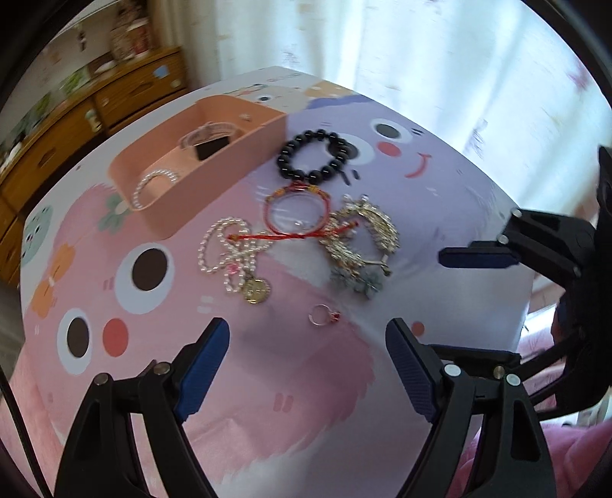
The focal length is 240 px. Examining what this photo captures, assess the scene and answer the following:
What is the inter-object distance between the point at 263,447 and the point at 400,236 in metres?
0.210

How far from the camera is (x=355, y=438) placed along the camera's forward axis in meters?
0.129

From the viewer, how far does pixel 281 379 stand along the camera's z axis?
147 mm

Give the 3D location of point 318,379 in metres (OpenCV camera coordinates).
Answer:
(0.009, 0.083, 0.148)

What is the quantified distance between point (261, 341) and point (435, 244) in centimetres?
18.3

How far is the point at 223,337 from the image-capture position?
10.6cm

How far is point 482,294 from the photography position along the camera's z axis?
186 millimetres

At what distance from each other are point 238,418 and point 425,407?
0.411 feet

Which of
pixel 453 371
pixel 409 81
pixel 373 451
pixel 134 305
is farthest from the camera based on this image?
pixel 409 81

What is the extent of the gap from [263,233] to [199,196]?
0.230 ft

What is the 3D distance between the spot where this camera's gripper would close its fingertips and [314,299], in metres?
0.046

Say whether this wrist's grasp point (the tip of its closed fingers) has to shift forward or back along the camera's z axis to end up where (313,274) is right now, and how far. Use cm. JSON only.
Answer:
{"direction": "forward", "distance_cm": 5.4}

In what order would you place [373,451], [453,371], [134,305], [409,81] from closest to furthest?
1. [453,371]
2. [373,451]
3. [134,305]
4. [409,81]

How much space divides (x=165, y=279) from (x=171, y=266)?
13 mm

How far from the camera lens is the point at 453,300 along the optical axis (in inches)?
7.12

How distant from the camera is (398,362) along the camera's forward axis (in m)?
0.096

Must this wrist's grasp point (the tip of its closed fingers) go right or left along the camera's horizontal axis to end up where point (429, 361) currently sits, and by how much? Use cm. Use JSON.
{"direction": "right", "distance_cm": 4.8}

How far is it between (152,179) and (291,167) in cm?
16.4

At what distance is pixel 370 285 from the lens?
0.600ft

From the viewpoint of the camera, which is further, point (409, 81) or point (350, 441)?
point (409, 81)

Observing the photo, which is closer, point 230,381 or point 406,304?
point 230,381

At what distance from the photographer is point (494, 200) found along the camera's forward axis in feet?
0.836

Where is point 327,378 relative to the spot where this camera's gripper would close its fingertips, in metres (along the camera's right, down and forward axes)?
(0.016, 0.048, 0.019)

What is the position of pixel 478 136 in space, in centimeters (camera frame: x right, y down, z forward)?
(26.9, -19.0, 25.3)

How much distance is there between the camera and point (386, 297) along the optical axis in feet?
0.588

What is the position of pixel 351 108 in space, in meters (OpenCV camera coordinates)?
(0.077, -0.248, 0.323)
